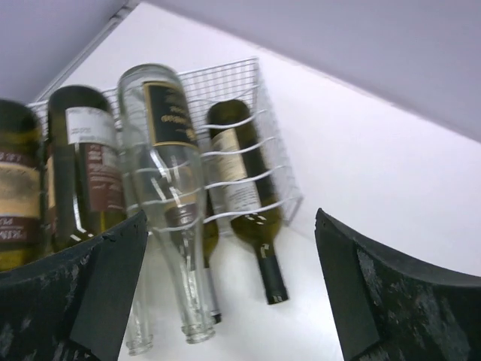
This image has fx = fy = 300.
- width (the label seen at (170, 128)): 5 cm
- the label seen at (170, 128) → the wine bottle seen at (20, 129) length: 18 cm
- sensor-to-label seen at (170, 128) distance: 31 cm
